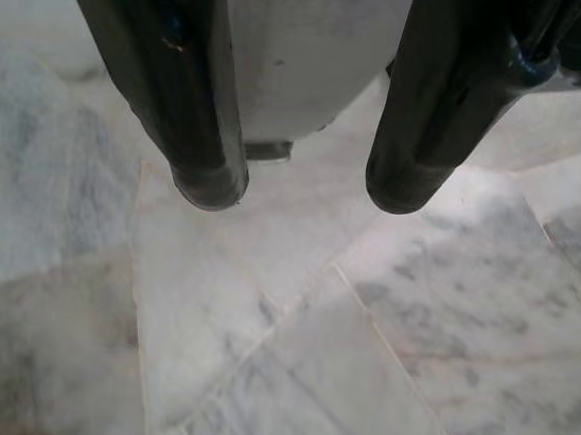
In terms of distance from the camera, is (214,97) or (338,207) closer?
(214,97)

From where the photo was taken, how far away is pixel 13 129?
56.8 centimetres

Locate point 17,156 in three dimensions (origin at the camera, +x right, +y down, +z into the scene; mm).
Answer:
(-364, -82, 569)

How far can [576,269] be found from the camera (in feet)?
2.153

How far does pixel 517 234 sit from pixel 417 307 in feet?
0.654

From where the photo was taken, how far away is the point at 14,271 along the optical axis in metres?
0.568

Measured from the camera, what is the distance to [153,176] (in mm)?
587

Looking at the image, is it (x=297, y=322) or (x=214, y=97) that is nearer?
(x=214, y=97)

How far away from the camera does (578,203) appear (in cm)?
65.5

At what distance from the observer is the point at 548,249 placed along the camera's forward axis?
650 millimetres

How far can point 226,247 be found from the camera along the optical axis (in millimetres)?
597

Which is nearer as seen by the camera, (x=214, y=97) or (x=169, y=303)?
(x=214, y=97)

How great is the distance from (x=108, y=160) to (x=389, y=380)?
514 millimetres

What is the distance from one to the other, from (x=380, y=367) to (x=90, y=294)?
426 millimetres

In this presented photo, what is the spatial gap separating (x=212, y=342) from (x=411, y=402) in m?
0.314

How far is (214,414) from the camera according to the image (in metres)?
0.596

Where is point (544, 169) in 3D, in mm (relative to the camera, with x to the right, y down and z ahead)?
(402, -76, 648)

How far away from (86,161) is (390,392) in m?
0.548

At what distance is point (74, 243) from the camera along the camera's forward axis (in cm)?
57.6

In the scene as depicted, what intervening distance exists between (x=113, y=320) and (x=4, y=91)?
33.8cm

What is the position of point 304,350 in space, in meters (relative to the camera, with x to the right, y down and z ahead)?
(0.021, 0.195, 0.609)
